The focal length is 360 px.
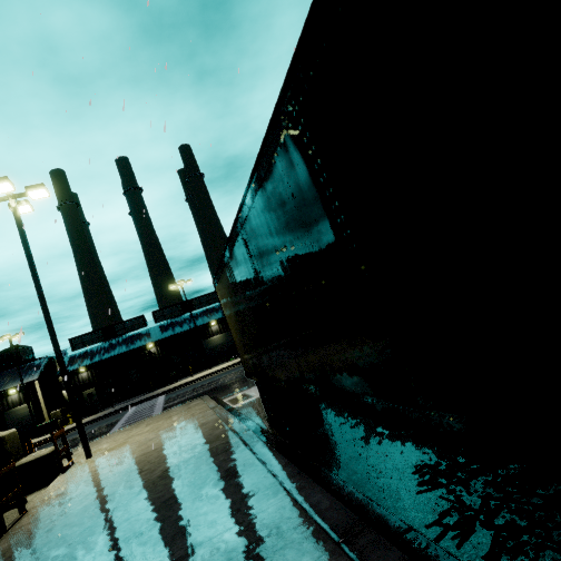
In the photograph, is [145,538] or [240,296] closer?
[145,538]

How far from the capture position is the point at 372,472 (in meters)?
4.71

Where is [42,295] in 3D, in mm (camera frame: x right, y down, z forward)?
(-8460, 503, 12113)

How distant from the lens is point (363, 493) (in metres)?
4.29

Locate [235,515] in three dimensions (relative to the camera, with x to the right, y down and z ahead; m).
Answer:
(-0.56, 2.84, 4.23)

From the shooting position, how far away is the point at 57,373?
4096cm

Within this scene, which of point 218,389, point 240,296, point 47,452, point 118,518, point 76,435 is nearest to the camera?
point 118,518

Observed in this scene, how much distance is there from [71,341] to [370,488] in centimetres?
5521

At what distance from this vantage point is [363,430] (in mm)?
6279

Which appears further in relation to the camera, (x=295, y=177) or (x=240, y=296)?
(x=240, y=296)

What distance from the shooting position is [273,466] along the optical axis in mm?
5259

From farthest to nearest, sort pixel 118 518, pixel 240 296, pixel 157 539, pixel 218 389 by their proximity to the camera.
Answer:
pixel 218 389, pixel 240 296, pixel 118 518, pixel 157 539

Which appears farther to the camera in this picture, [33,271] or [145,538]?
[33,271]

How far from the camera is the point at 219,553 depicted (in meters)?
3.56

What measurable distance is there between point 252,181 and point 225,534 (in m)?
4.12

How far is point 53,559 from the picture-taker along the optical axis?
4.75 metres

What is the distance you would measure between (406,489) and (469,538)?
1.04 meters

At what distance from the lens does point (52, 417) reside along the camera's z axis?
3493 centimetres

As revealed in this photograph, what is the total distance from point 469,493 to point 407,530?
80 cm

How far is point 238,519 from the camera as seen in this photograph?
4125 mm

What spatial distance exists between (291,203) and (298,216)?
0.17 meters

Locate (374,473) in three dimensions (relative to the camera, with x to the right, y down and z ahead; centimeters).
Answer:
(120, 250, 467)

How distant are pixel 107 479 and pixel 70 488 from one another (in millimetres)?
1308
